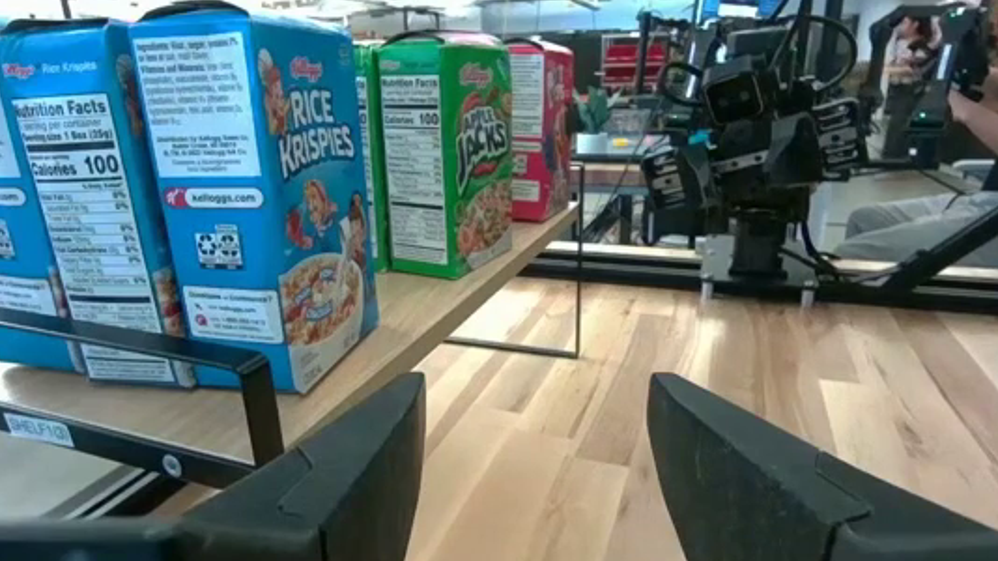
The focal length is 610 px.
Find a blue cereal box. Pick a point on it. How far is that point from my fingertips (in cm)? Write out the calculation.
Where the fingertips would meet: at (545, 403), depth ~ 11.0 cm
Blue cereal box: at (243, 75), depth ~ 17.1 cm
Ahead = object depth - fingertip depth = 17.1 - 11.0 = 6.1 cm
Right of the fingertips ~ -8.0 cm
Down from the fingertips ~ -8.2 cm
Straight-line distance = sqrt(ahead**2 + right**2 + down**2) = sqrt(6.1**2 + (-8.0)**2 + (-8.2)**2) = 13.0 cm
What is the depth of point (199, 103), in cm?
17.6
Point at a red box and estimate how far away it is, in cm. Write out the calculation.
Location: (542, 60)
Edge pixels: (540, 41), (544, 219)
Size in pixels = sqrt((544 - 540)**2 + (219 - 41)**2) = 178 px
True size ~ 12.2 cm
Distance from the camera = focal length * true size / size in pixels = 610 * 12.2 / 178 = 41.8 cm
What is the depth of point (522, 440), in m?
0.45
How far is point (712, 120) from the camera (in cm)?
54.1
